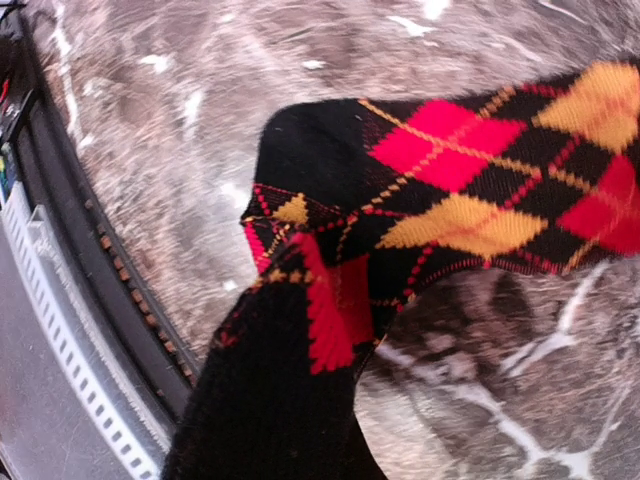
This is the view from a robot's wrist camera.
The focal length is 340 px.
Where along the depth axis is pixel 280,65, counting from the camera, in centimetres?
Depth: 14.2 cm.
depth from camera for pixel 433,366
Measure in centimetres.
12.3 cm, roughly.
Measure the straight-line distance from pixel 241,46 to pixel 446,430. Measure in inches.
approx 7.8 in
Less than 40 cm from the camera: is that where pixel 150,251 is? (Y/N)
Y
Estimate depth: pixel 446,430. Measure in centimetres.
Around 12.0 cm.
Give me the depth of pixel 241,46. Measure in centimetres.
Maybe 14.8 cm.
